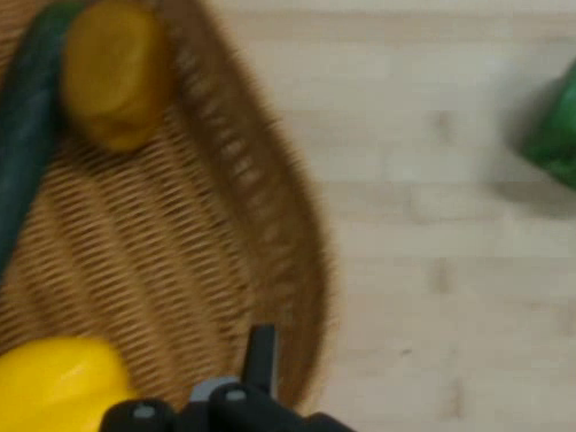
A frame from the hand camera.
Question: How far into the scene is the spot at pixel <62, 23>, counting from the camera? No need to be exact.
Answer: 41cm.

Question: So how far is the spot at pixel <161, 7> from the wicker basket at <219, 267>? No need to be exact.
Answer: 16cm.

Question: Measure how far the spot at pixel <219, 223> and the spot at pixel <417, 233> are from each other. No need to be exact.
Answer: 12cm.

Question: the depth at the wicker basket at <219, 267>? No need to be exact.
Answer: 42cm.

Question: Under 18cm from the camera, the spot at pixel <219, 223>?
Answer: No.

